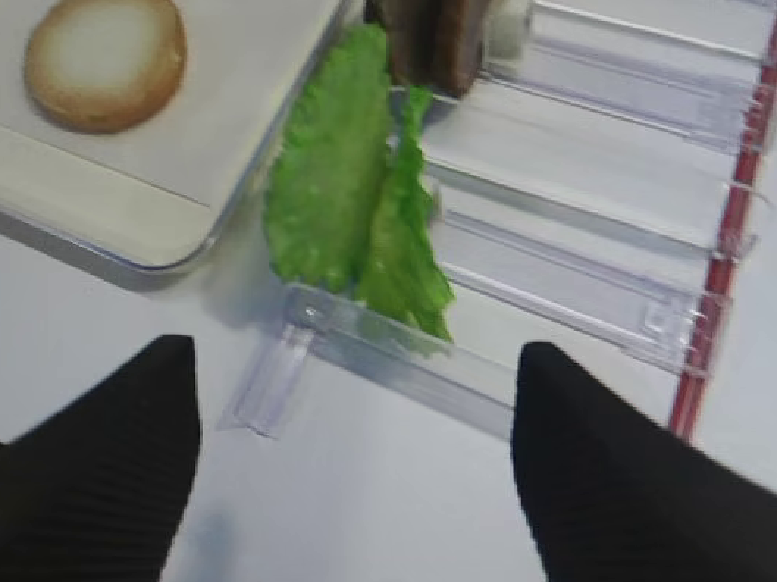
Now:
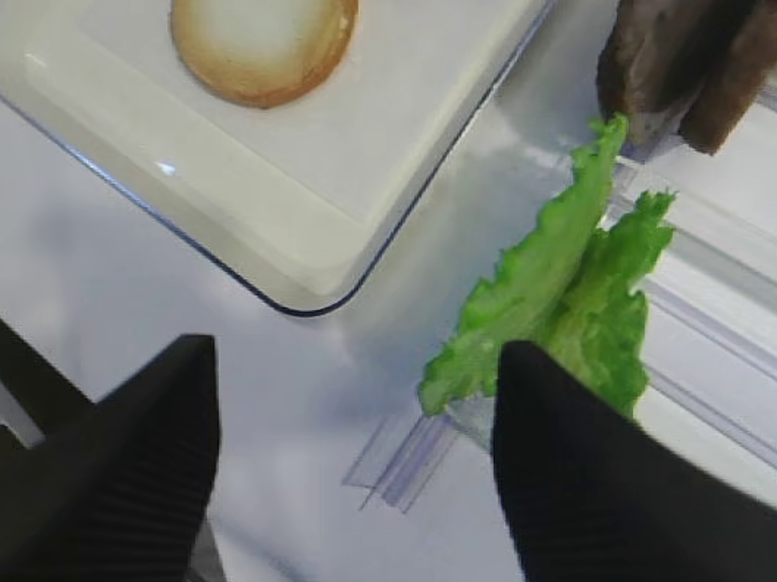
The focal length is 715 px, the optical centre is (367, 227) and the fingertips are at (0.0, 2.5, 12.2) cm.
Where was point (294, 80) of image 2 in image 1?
[137, 99]
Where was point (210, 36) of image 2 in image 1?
[61, 77]
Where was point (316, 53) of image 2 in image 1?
[154, 78]
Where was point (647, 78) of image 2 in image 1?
[397, 22]
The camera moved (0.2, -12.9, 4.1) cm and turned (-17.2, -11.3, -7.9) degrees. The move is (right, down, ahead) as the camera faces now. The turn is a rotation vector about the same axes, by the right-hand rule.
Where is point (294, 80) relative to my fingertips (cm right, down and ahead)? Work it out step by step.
Same point in image 1: (137, 99)
Lens distortion: small
Corrected for the turn = (137, 99) rotated by (17.2, 11.3, 7.9) degrees = (305, -156)
Parallax in y = -156 - 80 = -236 px
Pixels from centre = -156 - 227 = -383 px
Depth = (focal length × move down - pixels from centre × move ahead) / parallax = (715 × (-12.9) - (-383) × 4.1) / (-236) = (-9223.5 - (-1570.3)) / (-236) = -7653.2 / (-236) = 32.4 cm
Right of the camera = (x - centre x) × depth / focal length = (294 - 367) × 32.4 / 715 = -3.3 cm
Down from the camera = (y - centre y) × depth / focal length = (80 - 227) × 32.4 / 715 = -6.7 cm
From the fingertips = (right, down, depth) - fingertips = (-3.3, -6.7, 32.4) - (0.0, 2.5, 12.2) = (-3.3, -9.2, 20.2) cm
Would closing now pinch that exact spot? no
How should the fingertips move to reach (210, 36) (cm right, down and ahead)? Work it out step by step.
Same point in image 1: (61, 77)
Lens distortion: small
Corrected for the turn = (61, 77) rotated by (17.2, 11.3, 7.9) degrees = (230, -187)
Parallax in y = -187 - 36 = -223 px
Pixels from centre = -187 - 227 = -414 px
Depth = (focal length × move down - pixels from centre × move ahead) / parallax = (715 × (-12.9) - (-414) × 4.1) / (-223) = (-9223.5 - (-1697.4)) / (-223) = -7526.1 / (-223) = 33.7 cm
Right of the camera = (x - centre x) × depth / focal length = (210 - 367) × 33.7 / 715 = -7.4 cm
Down from the camera = (y - centre y) × depth / focal length = (36 - 227) × 33.7 / 715 = -9.0 cm
From the fingertips = (right, down, depth) - fingertips = (-7.4, -9.0, 33.7) - (0.0, 2.5, 12.2) = (-7.4, -11.5, 21.5) cm
Would closing now pinch that exact spot? no
